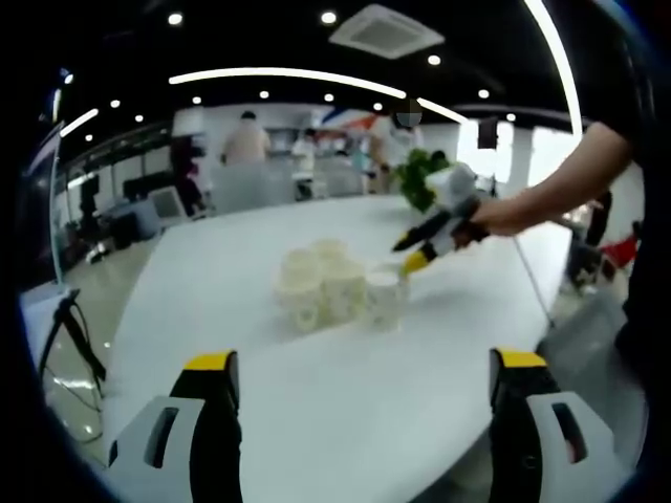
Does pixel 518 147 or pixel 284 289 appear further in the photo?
pixel 518 147

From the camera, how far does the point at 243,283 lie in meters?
0.438

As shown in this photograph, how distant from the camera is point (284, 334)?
1.038 ft

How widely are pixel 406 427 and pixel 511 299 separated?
0.372 meters

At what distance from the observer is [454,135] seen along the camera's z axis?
502.5cm

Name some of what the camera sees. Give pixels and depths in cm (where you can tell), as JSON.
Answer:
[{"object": "tripod", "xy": [83, 347]}, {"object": "potted plant", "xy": [417, 176], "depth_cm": 78.3}]

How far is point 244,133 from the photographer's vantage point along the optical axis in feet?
6.245

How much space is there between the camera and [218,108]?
3.393m

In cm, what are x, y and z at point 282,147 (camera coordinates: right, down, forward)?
(-174.3, -256.1, 451.3)

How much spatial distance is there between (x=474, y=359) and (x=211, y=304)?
1.535 feet

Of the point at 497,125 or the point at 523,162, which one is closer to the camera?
the point at 497,125

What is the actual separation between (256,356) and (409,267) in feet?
0.882

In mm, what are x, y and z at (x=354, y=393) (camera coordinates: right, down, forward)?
(-4, 162, 232)

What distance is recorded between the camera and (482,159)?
4.478 m

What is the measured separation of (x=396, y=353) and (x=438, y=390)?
83 mm

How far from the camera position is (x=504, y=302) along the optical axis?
398mm

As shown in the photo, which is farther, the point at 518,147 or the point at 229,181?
the point at 518,147

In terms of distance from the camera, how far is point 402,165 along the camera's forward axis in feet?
2.767
